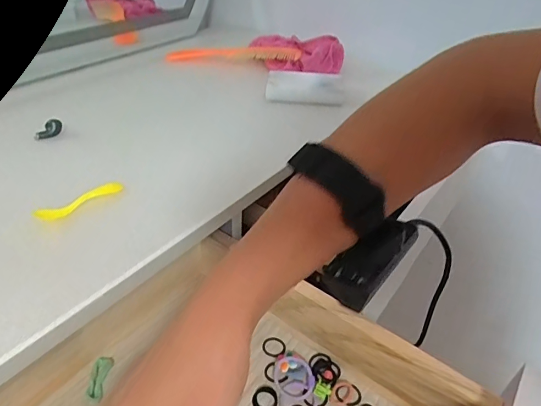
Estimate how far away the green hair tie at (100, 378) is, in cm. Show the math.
Edges: (106, 356), (91, 399)
Actual size ≈ 3.8 cm
Size in the image = √((106 − 91)² + (399 − 356)²) = 46 px
Focal length ≈ 420 px
Distance = focal length × actual size / size in the image = 420 × 3.8 / 46 = 34.7 cm
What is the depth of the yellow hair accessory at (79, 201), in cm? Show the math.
Edges: (38, 218), (123, 185)
Actual size ≈ 7.8 cm
Size in the image = √((123 − 38)² + (218 − 185)²) = 91 px
Distance = focal length × actual size / size in the image = 420 × 7.8 / 91 = 36.0 cm
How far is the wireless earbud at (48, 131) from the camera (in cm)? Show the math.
Edges: (58, 119), (38, 140)
Actual size ≈ 3.1 cm
Size in the image = √((58 − 38)² + (140 − 119)²) = 29 px
Distance = focal length × actual size / size in the image = 420 × 3.1 / 29 = 44.9 cm
